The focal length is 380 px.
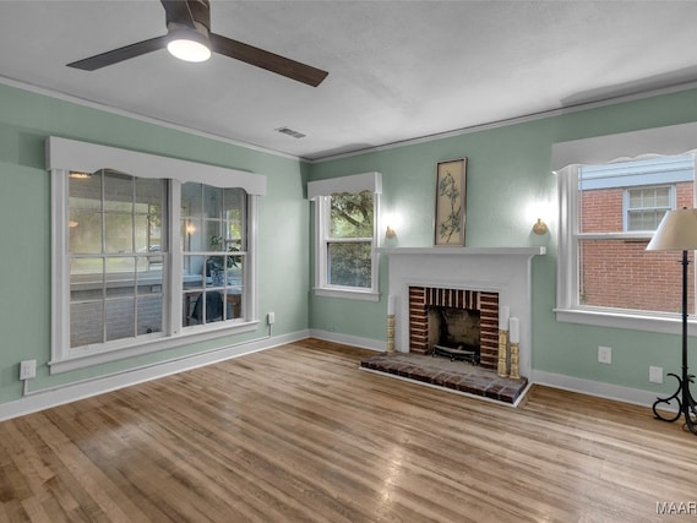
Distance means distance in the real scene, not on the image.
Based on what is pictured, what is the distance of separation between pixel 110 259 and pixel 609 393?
182 inches

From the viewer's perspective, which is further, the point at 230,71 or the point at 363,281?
the point at 363,281

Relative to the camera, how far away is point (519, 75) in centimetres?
282

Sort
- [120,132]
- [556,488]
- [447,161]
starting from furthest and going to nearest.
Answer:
1. [447,161]
2. [120,132]
3. [556,488]

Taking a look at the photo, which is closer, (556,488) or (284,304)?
(556,488)

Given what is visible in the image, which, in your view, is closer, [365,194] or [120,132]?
[120,132]

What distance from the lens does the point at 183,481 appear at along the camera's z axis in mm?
2111

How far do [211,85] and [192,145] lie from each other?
1235mm

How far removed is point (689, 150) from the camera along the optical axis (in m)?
2.88

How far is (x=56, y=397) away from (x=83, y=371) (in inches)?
10.2

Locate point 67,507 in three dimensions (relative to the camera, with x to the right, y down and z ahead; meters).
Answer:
(-1.43, 1.25, 1.90)

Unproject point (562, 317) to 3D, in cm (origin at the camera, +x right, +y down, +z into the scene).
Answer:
(198, 52, 352)

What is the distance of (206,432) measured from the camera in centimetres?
266

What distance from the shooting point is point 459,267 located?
4.05 m

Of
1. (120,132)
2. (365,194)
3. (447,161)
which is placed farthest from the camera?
(365,194)

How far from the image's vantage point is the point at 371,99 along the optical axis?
3.27 meters

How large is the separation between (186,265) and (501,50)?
3509 millimetres

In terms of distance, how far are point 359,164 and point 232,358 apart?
9.48ft

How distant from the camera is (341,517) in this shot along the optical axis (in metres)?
1.84

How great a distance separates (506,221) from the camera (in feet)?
12.7

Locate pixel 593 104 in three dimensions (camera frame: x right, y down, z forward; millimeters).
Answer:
(2126, -1362, 3316)

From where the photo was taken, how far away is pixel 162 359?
3.84m

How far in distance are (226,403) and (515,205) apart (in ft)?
10.8
